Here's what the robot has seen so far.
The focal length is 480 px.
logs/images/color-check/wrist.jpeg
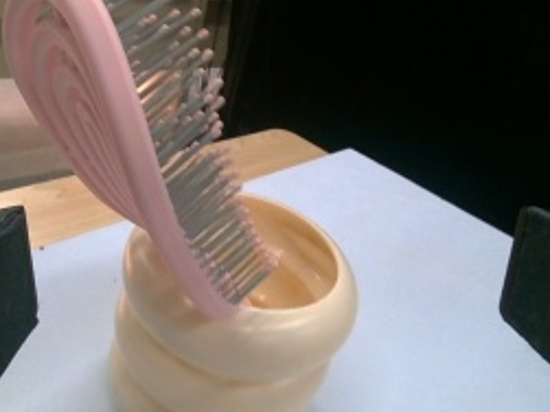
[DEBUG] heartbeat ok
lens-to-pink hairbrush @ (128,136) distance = 9cm.
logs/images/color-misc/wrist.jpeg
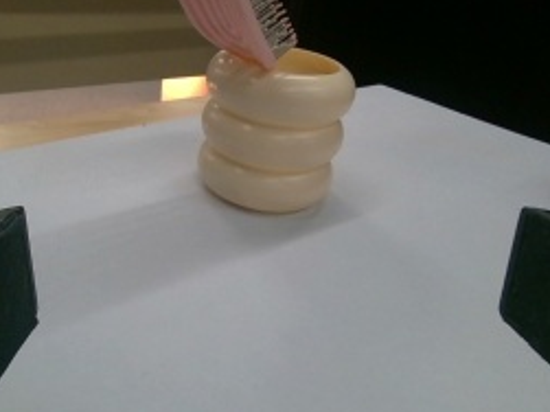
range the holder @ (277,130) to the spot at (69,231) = 15cm.
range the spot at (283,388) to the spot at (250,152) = 16cm.
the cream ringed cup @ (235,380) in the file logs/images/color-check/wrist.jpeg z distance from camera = 19cm.
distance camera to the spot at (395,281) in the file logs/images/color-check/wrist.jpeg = 39cm.
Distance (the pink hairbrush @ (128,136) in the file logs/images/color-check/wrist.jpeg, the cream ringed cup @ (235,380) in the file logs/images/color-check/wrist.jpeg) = 12cm.
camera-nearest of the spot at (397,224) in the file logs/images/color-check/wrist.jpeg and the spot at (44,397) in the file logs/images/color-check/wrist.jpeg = The spot at (44,397) in the file logs/images/color-check/wrist.jpeg.
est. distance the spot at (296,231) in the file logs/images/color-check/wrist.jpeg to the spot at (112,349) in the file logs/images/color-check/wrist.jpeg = 11cm.
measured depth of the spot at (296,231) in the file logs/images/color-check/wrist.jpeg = 23cm.
